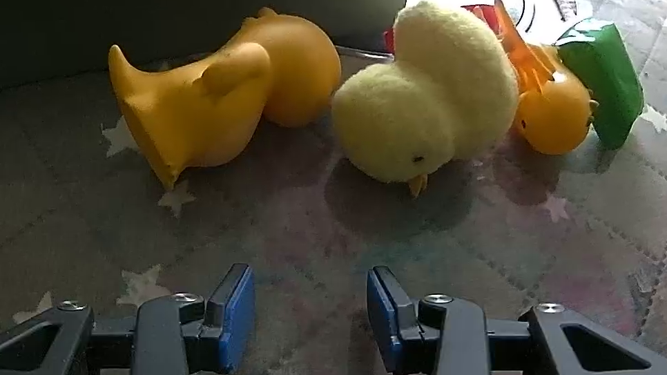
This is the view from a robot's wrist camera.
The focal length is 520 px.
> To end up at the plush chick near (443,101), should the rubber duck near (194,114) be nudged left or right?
Right
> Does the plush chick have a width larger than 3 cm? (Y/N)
Y
